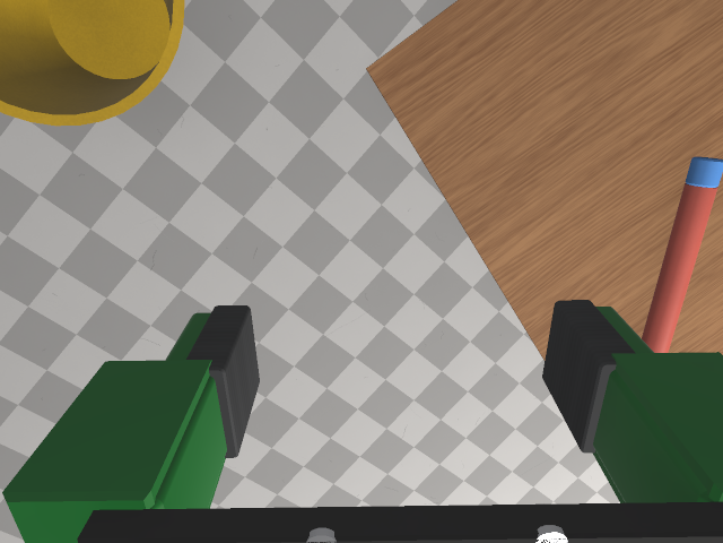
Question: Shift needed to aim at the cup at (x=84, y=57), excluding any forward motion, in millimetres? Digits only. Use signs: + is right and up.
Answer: [-121, +71]

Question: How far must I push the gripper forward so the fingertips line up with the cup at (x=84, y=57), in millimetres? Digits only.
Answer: 97

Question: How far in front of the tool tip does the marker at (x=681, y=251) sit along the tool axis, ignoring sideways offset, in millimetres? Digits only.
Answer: 138

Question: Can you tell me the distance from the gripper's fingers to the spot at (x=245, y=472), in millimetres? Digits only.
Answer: 189

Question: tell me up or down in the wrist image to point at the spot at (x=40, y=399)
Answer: down

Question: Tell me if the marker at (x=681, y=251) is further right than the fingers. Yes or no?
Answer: yes

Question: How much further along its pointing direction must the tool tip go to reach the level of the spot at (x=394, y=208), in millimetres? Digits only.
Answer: 122

